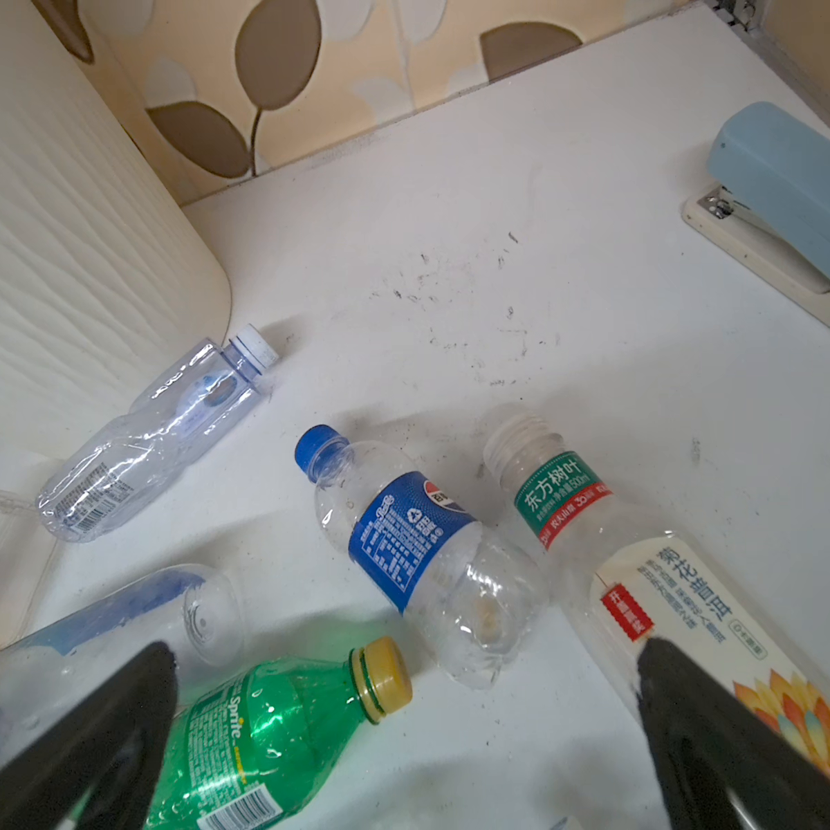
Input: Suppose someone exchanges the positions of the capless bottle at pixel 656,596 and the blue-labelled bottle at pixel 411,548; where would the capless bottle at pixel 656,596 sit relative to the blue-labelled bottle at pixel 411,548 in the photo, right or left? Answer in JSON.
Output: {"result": "left"}
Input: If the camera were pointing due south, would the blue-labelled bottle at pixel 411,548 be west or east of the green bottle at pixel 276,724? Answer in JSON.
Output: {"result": "west"}
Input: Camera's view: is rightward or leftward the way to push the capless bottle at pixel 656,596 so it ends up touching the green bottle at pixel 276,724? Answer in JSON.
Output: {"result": "leftward"}
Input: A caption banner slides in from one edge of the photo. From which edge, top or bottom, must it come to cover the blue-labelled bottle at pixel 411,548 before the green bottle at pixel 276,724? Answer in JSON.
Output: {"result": "top"}
